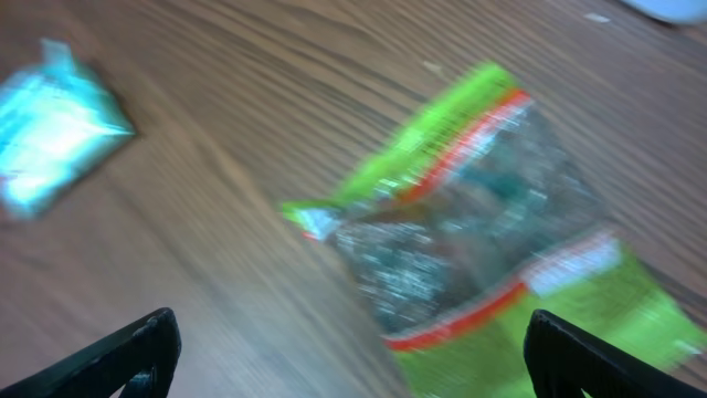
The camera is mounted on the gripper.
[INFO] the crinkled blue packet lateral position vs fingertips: Left by 19.5 cm.
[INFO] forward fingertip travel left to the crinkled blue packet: 16.6 cm.
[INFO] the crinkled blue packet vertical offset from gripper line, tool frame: Up by 1.5 cm.
